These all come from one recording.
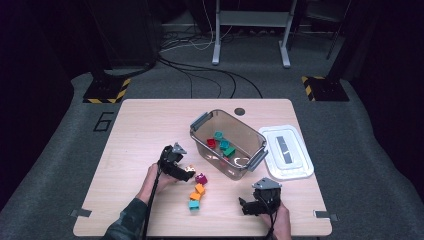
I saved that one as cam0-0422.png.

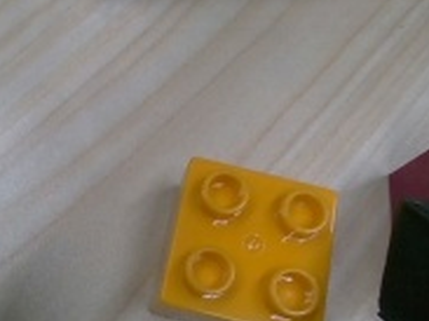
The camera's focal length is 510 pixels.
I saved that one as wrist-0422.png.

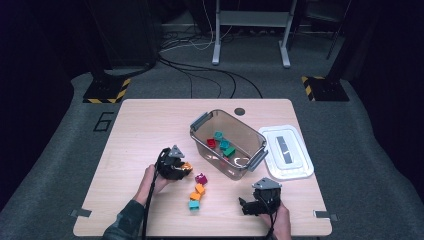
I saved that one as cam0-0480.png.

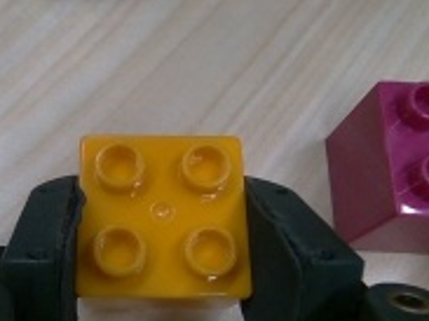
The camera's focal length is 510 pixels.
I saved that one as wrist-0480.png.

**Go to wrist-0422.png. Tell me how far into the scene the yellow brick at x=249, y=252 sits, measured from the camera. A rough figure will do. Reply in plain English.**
Close to 106 mm.

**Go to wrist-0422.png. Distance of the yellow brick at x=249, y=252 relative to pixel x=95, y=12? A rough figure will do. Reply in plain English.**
Roughly 80 mm in a straight line.

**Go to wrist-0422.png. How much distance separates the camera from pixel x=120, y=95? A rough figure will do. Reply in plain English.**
Looks like 132 mm.

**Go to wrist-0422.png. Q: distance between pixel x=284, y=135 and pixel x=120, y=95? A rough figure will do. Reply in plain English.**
Looks like 43 mm.

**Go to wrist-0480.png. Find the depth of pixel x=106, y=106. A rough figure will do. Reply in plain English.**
Looks like 140 mm.

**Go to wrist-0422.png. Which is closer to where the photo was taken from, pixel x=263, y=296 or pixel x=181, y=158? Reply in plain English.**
Pixel x=263, y=296 is closer.

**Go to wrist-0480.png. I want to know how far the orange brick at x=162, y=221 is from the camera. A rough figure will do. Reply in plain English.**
92 mm.

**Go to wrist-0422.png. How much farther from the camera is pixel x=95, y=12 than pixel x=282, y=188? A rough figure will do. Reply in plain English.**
30 mm behind.

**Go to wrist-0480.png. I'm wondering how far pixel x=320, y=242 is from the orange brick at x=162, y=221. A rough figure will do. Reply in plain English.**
Somewhere around 27 mm.

